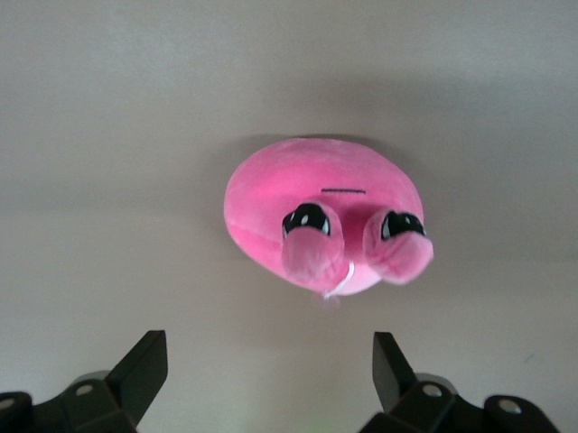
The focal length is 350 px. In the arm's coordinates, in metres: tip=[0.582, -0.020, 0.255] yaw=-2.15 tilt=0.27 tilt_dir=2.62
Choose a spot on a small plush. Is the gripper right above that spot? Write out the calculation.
Small plush: at (321, 211)
Spot straight below the gripper: (275, 237)
Error right in the image: about 0.035 m
Error up in the image: about 0.035 m
Image right, in the arm's axes = (cos(yaw), sin(yaw)) = (cos(-2.15), sin(-2.15)) = (-0.547, -0.837)
Image up, in the arm's axes = (-sin(yaw), cos(yaw)) = (0.837, -0.547)
Move = error right * image right + error up * image up = 0.035 * (-0.547, -0.837) + 0.035 * (0.837, -0.547) = (0.010, -0.048) m
Target = tip + move = (0.582, -0.020) + (0.010, -0.048) = (0.592, -0.068) m
Length of the move = sqrt(0.010^2 + (-0.048)^2) = 0.049 m
Lined up (within 0.02 m)? 0.049 >= 0.02, so no
